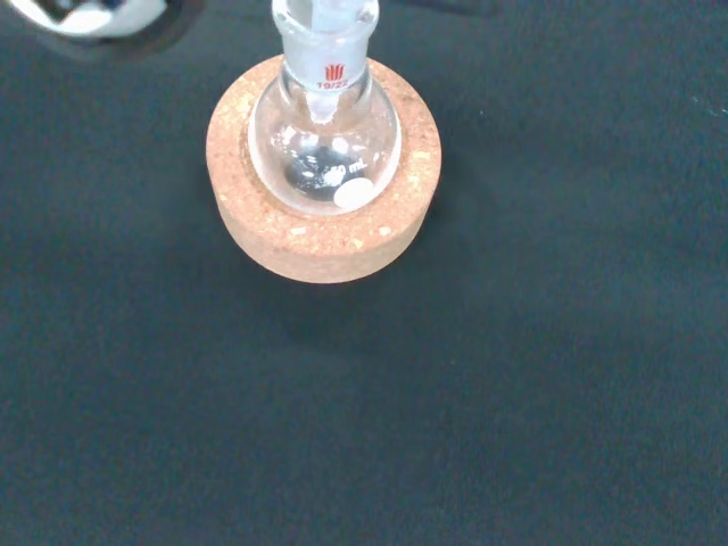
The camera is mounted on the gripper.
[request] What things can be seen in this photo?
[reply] A clear glass flask, a round cork ring under it, and part of a shiny, blurry object in the top left corner.
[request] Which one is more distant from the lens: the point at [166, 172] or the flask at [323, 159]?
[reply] the point at [166, 172]
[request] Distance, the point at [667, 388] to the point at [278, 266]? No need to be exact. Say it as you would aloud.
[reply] fourteen centimetres
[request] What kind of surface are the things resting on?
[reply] A plain, dark surface
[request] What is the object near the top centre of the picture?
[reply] A clear glass round-bottom flask
